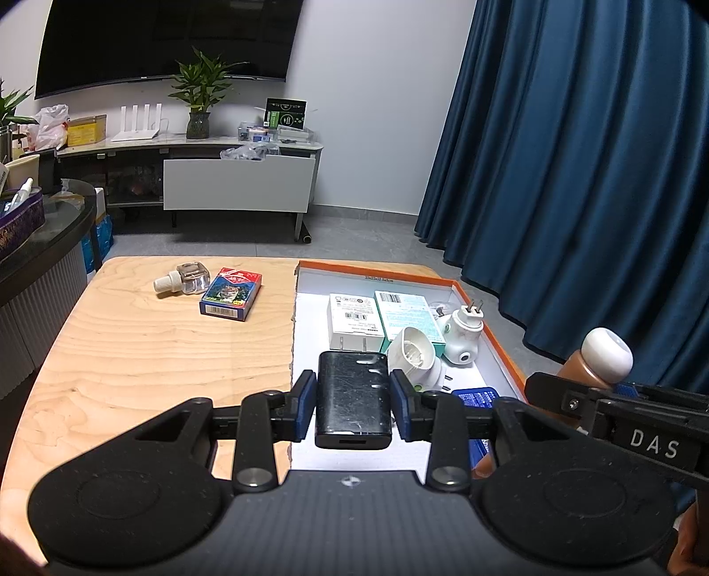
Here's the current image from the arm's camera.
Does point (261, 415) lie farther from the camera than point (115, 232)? no
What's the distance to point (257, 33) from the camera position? 42.9 inches
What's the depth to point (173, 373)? 11.2 inches
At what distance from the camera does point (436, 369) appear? 12.4 inches
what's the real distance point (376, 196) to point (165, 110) 49.1 inches
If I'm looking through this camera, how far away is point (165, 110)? 46.7 inches
